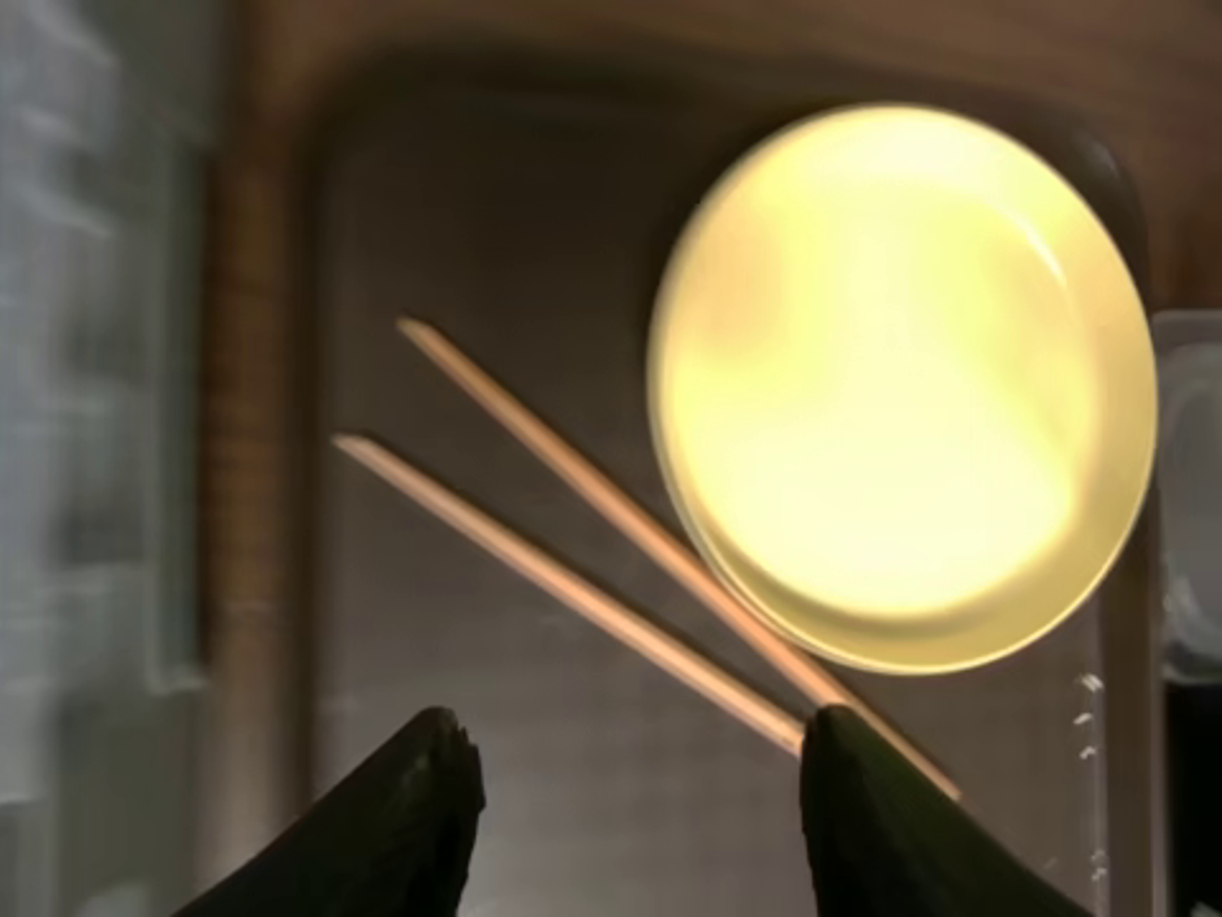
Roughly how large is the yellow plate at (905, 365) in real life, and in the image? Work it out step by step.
Actual size ≈ 18.6 cm
Edges: (902, 108), (902, 671)
Size in pixels = 671 - 108 = 563 px
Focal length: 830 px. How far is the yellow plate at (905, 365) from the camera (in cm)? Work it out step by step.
Distance = focal length × actual size / size in pixels = 830 × 18.6 / 563 = 27.4 cm
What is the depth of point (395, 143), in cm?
24.9
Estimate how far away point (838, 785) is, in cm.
7.7
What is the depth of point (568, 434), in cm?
25.8
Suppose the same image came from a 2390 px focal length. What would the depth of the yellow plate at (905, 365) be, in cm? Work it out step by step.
Distance = focal length × actual size / size in pixels = 2390 × 18.6 / 563 = 79.0 cm
